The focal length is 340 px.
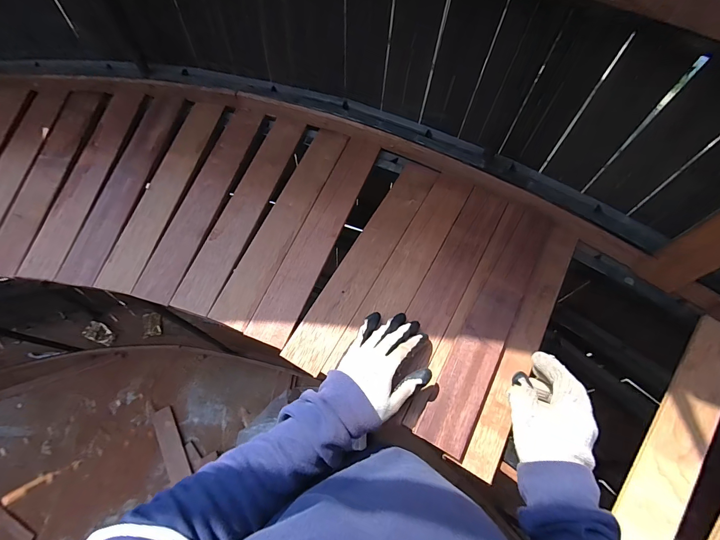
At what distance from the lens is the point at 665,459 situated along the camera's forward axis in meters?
0.451

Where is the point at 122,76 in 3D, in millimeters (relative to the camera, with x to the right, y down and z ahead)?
(-484, -396, 702)

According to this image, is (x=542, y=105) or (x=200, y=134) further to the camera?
(x=200, y=134)

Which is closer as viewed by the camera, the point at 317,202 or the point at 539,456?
the point at 539,456

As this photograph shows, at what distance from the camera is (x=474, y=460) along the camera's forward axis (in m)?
0.445

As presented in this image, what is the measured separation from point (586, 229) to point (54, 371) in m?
1.771

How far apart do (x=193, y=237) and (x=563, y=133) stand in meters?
0.630

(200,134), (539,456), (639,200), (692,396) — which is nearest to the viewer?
(539,456)

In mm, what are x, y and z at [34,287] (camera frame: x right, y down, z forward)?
(-1186, 64, 1252)

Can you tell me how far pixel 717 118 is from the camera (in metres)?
0.439

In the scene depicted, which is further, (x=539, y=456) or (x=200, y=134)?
(x=200, y=134)

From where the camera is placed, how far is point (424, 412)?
461 millimetres

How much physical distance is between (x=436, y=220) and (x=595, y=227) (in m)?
0.270

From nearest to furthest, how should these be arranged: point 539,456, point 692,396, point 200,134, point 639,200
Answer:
point 539,456
point 692,396
point 639,200
point 200,134

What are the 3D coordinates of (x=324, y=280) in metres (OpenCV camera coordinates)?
(-0.056, 0.017, 0.549)

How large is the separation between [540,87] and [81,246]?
778 millimetres

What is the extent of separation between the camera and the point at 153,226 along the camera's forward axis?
1.915 feet

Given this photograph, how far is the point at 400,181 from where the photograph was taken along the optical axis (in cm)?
63.2

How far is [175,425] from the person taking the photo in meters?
1.242

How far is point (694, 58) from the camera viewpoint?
403 mm

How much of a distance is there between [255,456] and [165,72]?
742mm

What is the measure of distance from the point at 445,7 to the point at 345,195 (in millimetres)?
316

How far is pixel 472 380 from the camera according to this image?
47.6 cm
